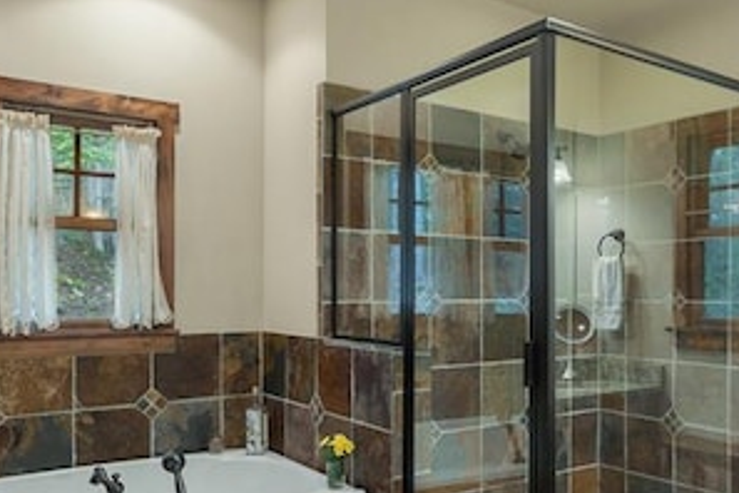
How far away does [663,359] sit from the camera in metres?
3.38

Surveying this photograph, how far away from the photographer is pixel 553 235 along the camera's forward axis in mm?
2245

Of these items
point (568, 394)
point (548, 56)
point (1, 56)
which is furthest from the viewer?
point (1, 56)

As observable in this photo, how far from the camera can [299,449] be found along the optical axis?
3353 mm

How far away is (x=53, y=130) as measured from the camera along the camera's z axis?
3353 millimetres

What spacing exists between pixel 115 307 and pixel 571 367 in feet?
6.72

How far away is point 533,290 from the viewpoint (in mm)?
2272

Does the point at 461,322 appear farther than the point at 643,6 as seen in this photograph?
No

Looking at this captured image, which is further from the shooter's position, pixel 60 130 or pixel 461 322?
pixel 60 130

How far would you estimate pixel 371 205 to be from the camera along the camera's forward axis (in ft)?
10.2

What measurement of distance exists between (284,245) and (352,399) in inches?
35.2

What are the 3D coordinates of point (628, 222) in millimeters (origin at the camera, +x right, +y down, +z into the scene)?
(1351, -119, 3494)

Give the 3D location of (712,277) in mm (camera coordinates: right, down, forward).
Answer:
(1688, 153, 3232)

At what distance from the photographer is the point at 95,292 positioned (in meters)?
3.39

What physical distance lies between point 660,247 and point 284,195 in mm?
1902

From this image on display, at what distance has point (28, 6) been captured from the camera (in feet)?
10.8

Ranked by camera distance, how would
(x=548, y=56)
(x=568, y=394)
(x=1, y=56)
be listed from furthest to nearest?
(x=1, y=56)
(x=568, y=394)
(x=548, y=56)

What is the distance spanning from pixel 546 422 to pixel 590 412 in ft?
3.64

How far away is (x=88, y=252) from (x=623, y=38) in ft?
10.0

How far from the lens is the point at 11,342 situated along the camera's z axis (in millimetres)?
3159

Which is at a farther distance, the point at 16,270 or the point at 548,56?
the point at 16,270

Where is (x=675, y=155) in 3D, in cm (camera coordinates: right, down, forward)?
(156, -46, 341)

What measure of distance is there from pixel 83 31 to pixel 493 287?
2163mm
